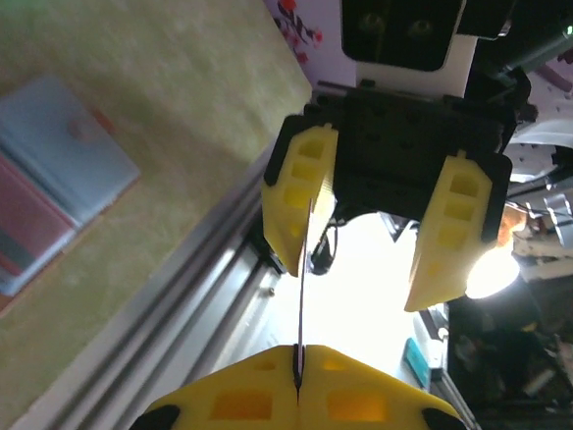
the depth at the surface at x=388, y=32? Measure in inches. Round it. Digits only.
6
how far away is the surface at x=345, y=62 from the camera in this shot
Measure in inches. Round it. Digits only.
28
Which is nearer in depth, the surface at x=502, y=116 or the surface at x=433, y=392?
surface at x=502, y=116
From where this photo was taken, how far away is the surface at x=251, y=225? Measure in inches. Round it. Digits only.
18
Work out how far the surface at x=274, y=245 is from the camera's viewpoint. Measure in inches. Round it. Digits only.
6
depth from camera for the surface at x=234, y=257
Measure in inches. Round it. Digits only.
16
